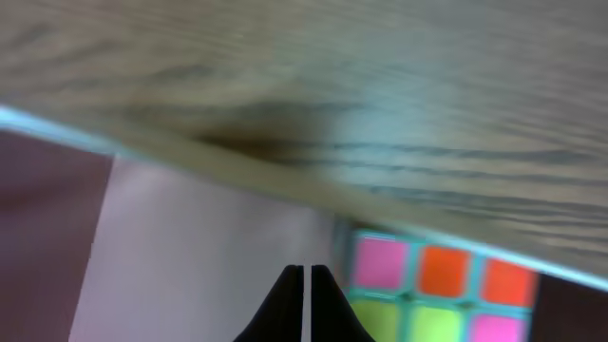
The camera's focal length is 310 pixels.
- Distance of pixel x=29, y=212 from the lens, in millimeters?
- 137 mm.
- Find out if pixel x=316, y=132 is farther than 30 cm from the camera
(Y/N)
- N.
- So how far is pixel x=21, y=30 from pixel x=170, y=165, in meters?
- 0.102 m.
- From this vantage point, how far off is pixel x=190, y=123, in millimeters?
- 150 mm.
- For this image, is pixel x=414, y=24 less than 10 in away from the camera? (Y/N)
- Y.
